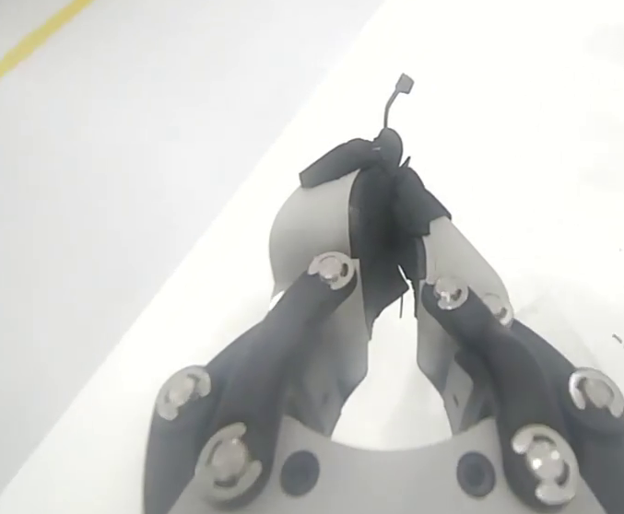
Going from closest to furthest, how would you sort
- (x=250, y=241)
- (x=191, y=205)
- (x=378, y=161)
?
(x=378, y=161), (x=250, y=241), (x=191, y=205)

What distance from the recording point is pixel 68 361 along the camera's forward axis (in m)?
1.282

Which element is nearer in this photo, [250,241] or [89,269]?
[250,241]

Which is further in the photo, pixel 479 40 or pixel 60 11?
pixel 60 11

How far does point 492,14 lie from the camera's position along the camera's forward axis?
43.4cm

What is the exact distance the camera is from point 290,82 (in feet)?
4.373

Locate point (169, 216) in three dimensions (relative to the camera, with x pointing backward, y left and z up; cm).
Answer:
(-132.8, 40.2, 14.0)

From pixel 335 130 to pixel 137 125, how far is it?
122.4 cm

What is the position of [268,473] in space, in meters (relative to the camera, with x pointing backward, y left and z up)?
(-0.070, 0.005, -0.030)

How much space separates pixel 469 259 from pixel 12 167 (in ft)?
5.972

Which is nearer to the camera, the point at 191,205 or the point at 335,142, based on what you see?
the point at 335,142

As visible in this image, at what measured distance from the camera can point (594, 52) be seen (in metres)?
0.379

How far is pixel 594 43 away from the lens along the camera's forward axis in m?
0.382

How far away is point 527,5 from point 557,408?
0.536 metres

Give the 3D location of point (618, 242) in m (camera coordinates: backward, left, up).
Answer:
(-0.326, -0.277, 0.011)

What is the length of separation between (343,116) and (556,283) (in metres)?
0.285

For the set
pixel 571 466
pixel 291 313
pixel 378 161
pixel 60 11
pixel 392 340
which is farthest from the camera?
pixel 60 11

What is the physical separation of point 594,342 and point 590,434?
1.033 ft

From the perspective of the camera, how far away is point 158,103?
147.9 centimetres

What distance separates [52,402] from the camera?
1.261m

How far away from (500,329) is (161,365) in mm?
399

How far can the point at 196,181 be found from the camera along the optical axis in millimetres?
1337

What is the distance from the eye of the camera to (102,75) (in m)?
1.598
